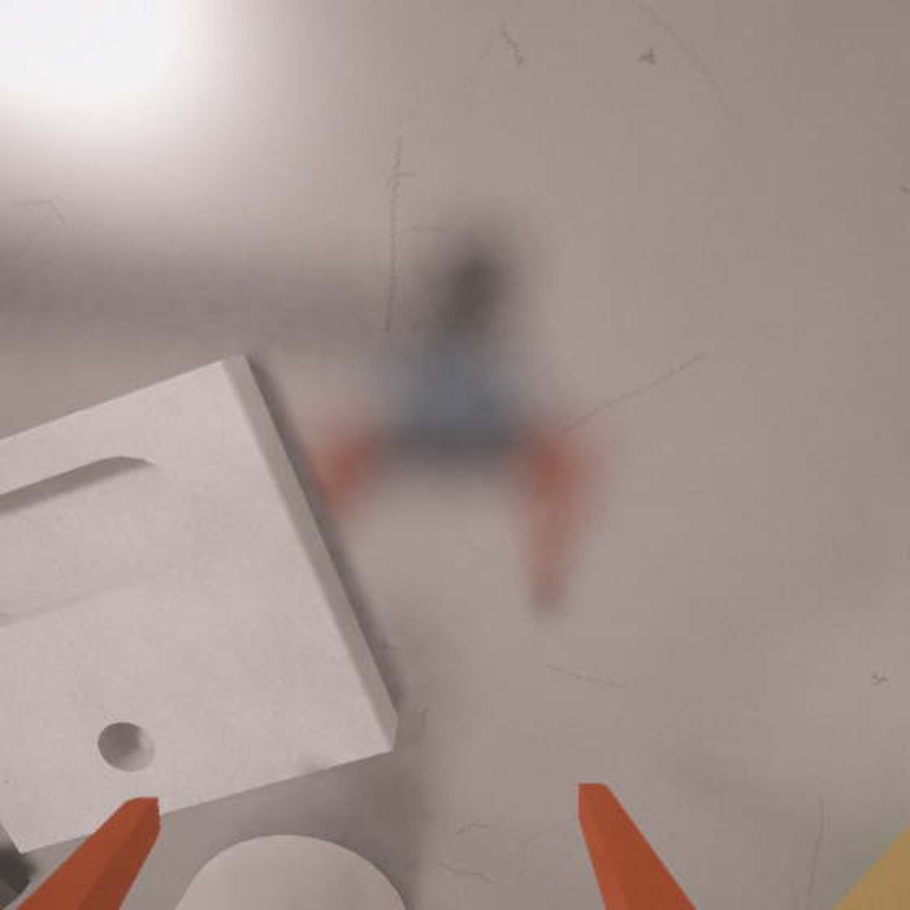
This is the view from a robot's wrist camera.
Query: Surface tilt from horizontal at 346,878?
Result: 83°
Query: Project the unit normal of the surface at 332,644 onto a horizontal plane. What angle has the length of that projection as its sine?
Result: 1°
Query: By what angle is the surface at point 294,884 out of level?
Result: 83°
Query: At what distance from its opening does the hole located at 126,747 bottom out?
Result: 0.7 centimeters
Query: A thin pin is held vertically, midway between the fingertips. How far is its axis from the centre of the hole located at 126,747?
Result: 5.2 centimeters
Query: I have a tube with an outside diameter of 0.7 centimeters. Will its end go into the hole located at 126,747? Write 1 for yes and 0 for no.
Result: 1
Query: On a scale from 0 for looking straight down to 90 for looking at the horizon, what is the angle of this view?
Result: 15°
